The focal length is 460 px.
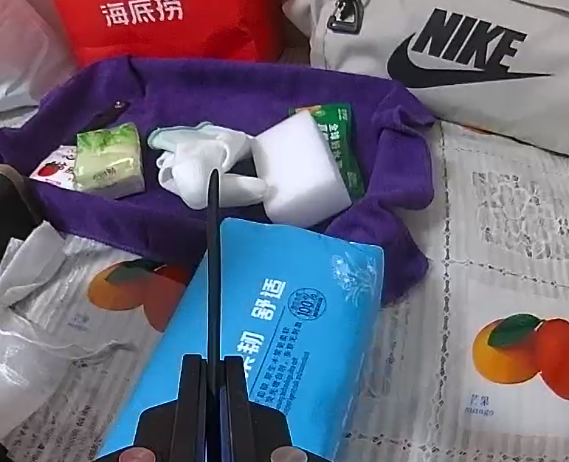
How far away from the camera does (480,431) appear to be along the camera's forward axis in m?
0.204

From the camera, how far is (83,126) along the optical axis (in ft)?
1.371

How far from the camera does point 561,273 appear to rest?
26.9 centimetres

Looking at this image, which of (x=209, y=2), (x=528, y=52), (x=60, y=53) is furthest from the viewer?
(x=60, y=53)

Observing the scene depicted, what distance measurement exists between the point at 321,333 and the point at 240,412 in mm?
99

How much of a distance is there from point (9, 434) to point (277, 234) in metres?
0.193

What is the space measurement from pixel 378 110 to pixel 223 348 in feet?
0.794

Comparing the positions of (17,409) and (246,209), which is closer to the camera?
(17,409)

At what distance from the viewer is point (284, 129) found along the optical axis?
0.311 metres

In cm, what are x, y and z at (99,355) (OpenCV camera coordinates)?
(-10.9, 7.5, 24.9)

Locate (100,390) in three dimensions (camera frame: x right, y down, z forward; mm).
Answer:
(-103, 92, 233)

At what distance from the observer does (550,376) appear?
220 millimetres

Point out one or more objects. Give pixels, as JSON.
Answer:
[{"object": "thin black strap", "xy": [214, 283]}, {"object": "purple towel", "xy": [395, 209]}]

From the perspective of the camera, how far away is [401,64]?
36.5 centimetres

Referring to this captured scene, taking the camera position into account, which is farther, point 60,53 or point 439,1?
point 60,53

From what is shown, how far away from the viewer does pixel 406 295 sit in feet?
0.870

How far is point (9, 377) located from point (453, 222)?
0.313 meters

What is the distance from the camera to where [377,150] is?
317 mm
